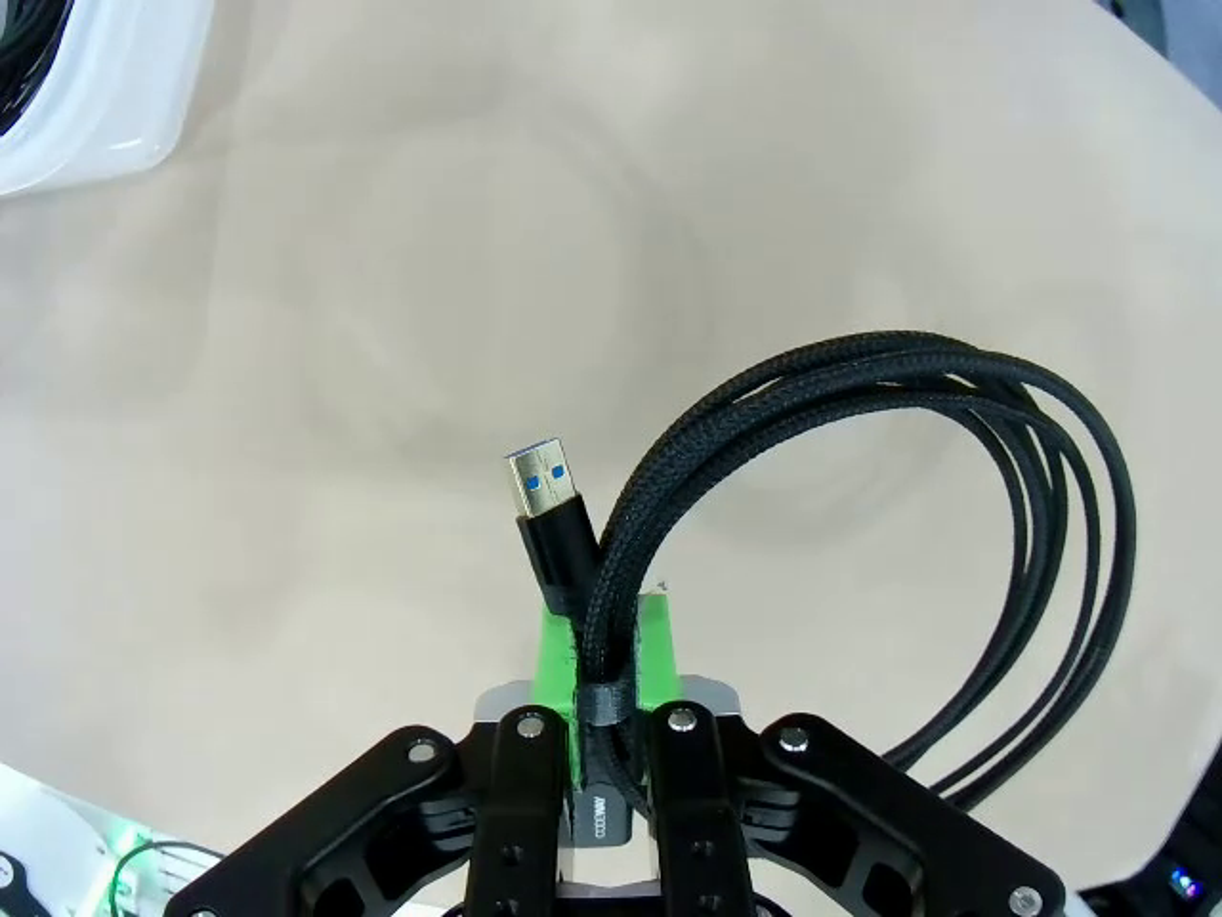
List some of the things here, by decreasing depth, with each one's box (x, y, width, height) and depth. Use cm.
- white plastic container: [0, 0, 214, 197]; 21.6 cm
- black coiled cable: [579, 332, 557, 480]; 12.7 cm

